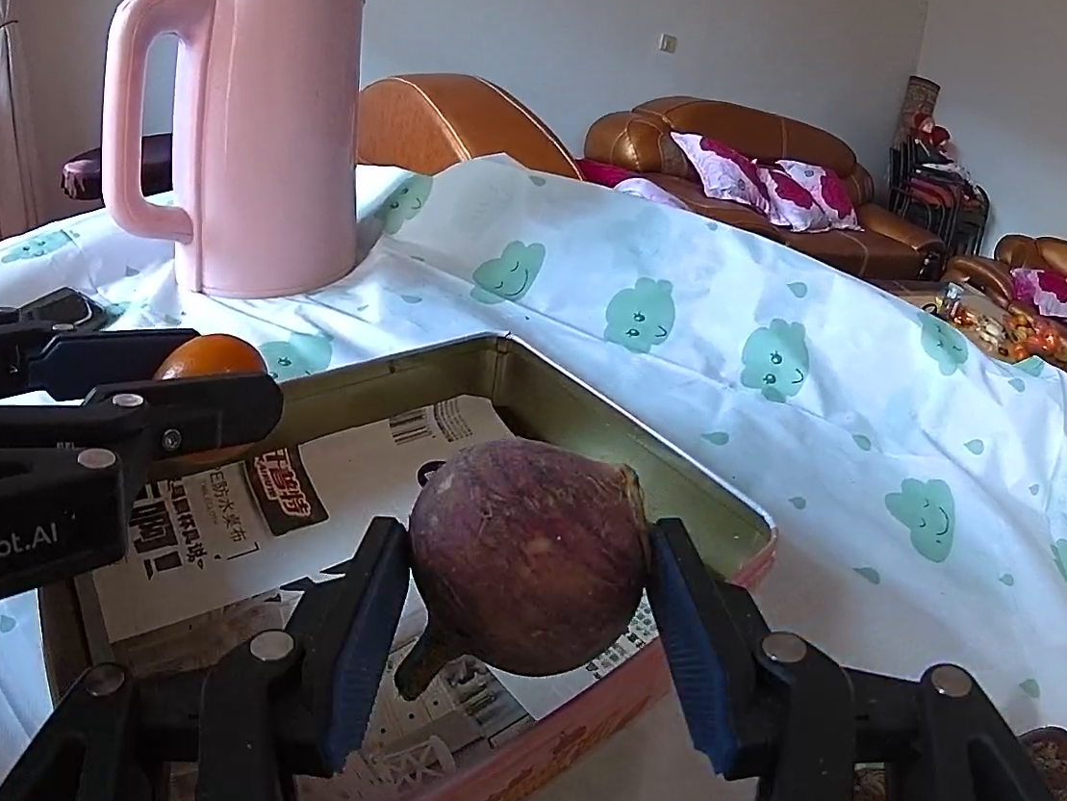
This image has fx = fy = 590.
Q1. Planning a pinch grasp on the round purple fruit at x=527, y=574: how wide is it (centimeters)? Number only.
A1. 4.4

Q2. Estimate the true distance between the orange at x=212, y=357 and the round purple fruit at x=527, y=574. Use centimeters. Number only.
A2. 10.5

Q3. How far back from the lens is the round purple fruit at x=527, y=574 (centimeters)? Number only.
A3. 9.7

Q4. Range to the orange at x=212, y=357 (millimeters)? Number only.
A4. 144

